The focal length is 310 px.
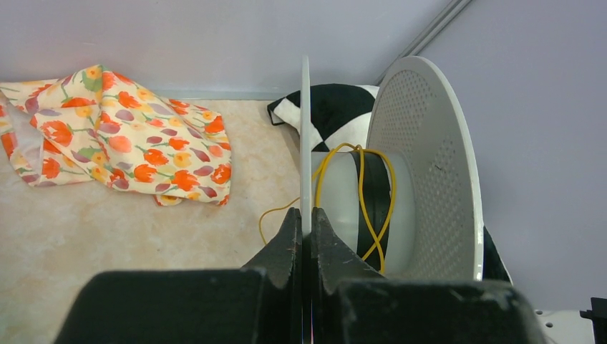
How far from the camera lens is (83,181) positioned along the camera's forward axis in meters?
0.492

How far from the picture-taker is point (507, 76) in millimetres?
707

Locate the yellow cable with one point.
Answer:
(361, 188)

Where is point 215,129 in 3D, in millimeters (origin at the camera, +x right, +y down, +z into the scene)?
(-188, -86, 621)

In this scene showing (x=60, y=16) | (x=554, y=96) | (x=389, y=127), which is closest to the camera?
(x=389, y=127)

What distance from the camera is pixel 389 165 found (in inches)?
6.99

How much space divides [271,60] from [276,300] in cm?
72.9

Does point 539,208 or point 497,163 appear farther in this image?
point 497,163

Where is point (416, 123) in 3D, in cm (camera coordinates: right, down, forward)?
(5.9, -2.7, 17.0)

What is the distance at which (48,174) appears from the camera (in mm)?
454

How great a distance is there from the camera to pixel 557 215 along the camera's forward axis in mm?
667

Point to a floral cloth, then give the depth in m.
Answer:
(129, 136), 0.481 m

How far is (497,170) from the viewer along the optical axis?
2.464ft

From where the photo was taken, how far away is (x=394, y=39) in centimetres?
82.3

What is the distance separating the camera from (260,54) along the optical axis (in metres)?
0.687

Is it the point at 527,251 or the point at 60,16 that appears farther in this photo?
the point at 527,251

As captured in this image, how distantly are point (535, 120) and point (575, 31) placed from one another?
18.2 cm

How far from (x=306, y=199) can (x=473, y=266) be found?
67 millimetres

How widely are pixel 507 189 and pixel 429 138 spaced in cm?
72.0
